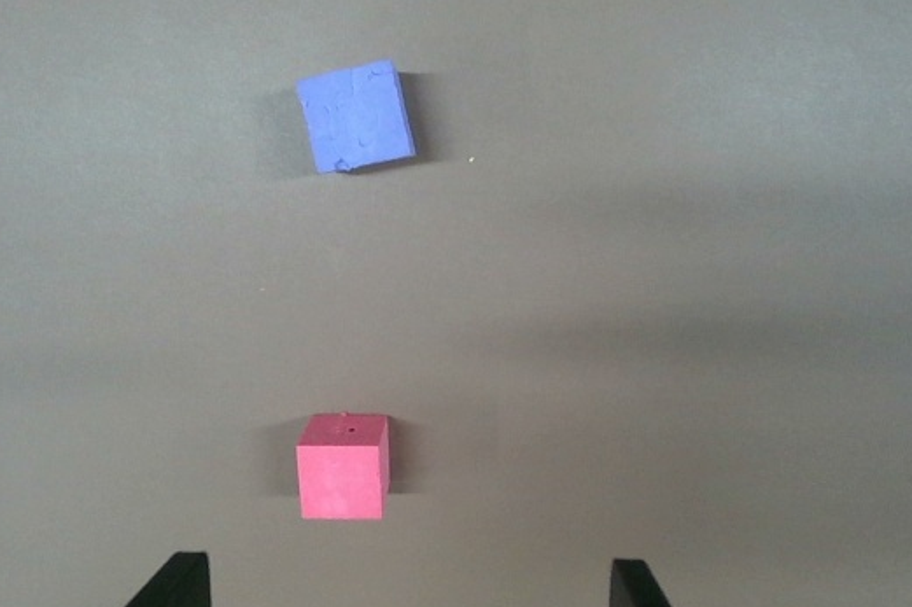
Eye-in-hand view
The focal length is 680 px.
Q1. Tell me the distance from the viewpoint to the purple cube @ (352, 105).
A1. Looks like 42.5 centimeters.

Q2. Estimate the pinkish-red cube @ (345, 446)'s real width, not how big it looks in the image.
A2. I'd put it at 6.4 centimeters.

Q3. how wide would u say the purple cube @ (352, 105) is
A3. My estimate is 6.1 centimeters.

